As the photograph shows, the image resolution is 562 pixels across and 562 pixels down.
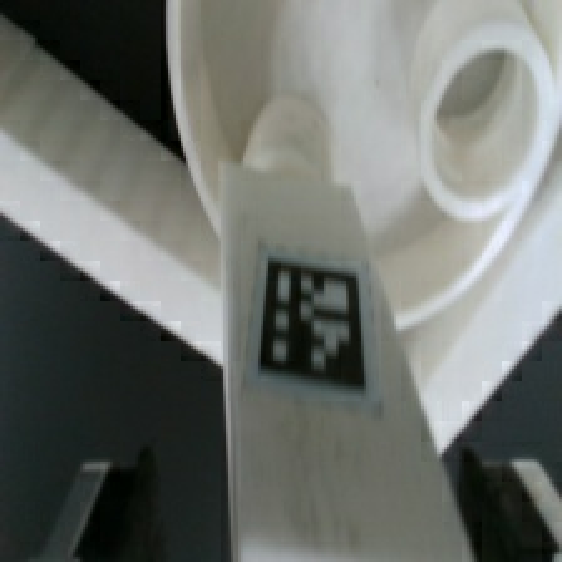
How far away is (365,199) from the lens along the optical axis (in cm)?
13.8

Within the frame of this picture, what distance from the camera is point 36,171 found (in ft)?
0.406

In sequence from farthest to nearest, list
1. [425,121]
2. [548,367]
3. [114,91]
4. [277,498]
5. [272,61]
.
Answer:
[548,367]
[114,91]
[272,61]
[425,121]
[277,498]

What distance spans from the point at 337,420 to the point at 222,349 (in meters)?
0.081

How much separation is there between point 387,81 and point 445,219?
34 millimetres

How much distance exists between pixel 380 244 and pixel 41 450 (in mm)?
211

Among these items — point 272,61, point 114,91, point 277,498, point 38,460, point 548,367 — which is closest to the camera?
point 277,498

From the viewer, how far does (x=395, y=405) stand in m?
0.071

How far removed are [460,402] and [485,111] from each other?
5.8 centimetres

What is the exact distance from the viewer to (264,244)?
0.088 m

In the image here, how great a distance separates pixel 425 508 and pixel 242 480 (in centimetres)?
2.9

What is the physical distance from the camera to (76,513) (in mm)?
69

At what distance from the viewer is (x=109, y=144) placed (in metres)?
0.135

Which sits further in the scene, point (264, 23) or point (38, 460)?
point (38, 460)

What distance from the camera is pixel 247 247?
87mm

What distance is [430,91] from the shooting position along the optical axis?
9.7cm

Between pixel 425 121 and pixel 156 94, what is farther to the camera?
pixel 156 94

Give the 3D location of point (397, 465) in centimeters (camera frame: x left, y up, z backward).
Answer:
(-1.9, -1.8, -6.6)

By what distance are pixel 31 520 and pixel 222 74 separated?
246mm

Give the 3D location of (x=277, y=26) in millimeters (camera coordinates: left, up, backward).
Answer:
(2, 42, -119)

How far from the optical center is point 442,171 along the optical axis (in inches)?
4.35

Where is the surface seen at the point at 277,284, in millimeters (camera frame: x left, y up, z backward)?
(2, -1, -83)

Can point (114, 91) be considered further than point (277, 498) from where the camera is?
Yes
